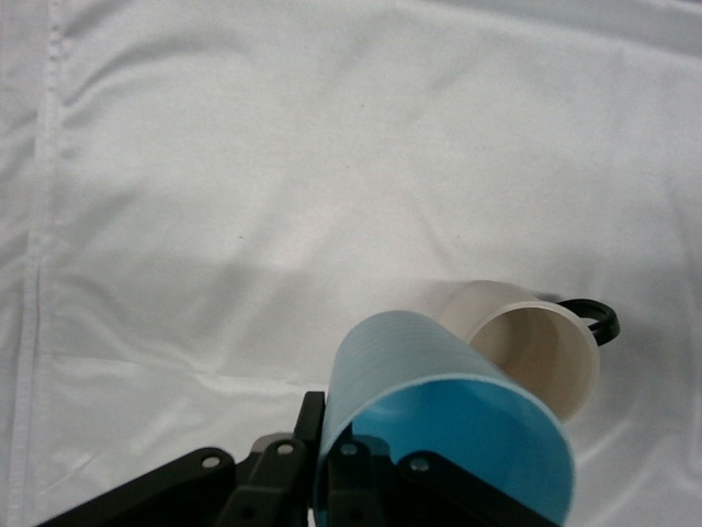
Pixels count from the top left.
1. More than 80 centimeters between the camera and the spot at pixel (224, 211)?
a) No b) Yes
a
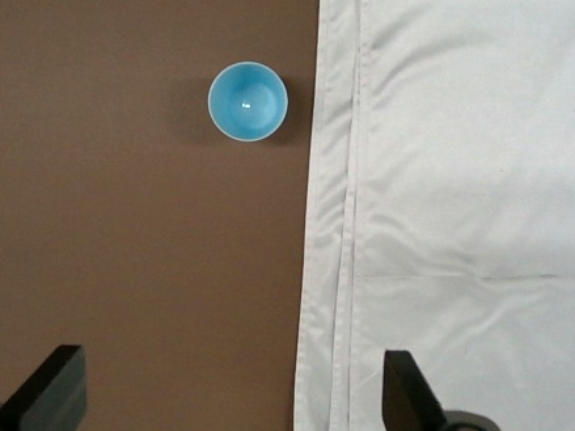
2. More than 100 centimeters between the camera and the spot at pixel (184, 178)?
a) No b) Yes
a
